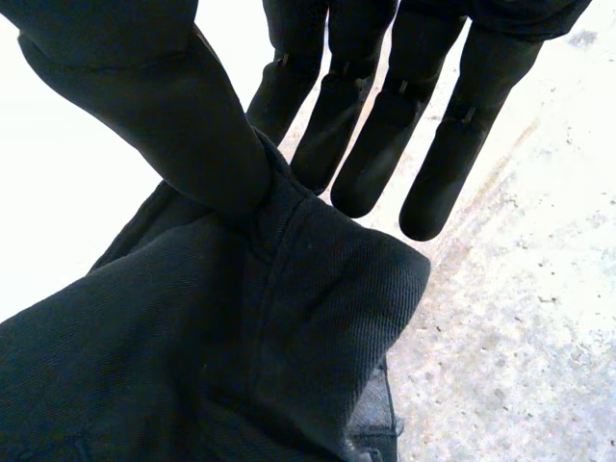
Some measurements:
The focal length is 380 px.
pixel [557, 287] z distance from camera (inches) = 23.8
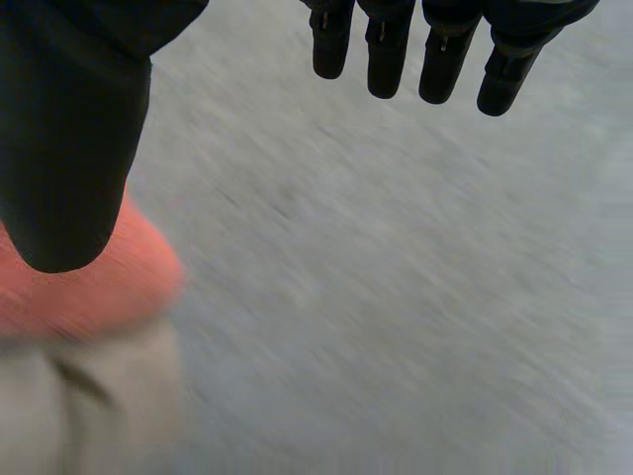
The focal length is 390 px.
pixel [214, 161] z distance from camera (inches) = 23.0
